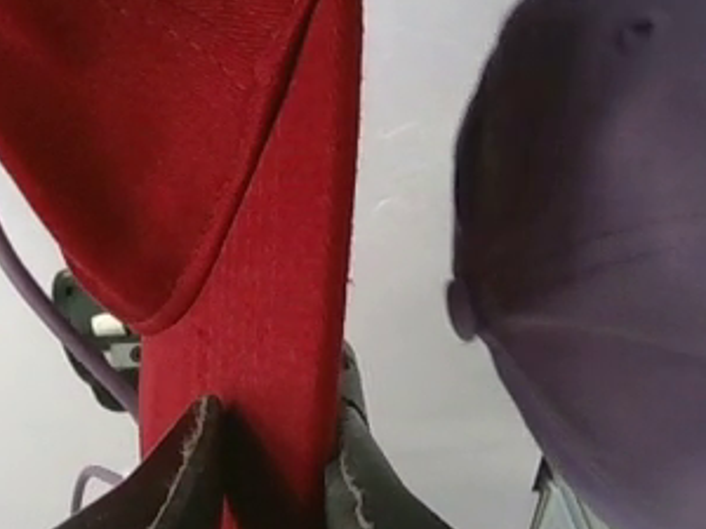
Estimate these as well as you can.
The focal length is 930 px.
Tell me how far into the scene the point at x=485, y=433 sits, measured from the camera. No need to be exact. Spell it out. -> eighty-seven centimetres
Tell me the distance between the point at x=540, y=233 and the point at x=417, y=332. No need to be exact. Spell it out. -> sixty-two centimetres
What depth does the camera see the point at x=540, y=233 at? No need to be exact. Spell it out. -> eighteen centimetres
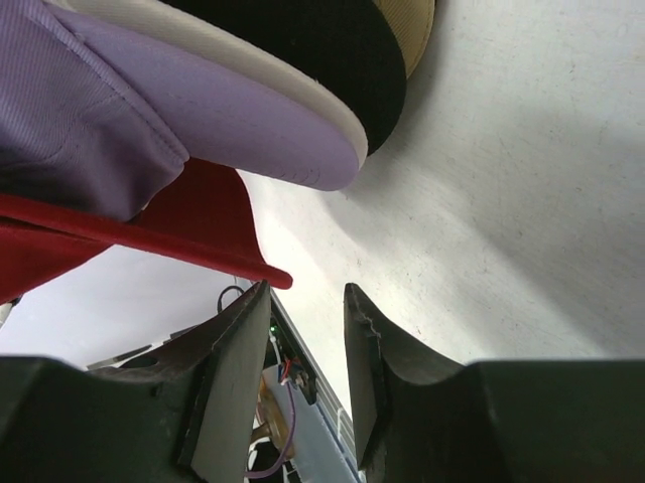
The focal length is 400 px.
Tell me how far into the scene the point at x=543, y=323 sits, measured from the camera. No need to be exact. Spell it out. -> fourteen centimetres
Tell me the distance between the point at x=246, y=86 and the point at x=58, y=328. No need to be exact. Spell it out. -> eighty centimetres
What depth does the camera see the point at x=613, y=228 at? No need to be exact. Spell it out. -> eleven centimetres
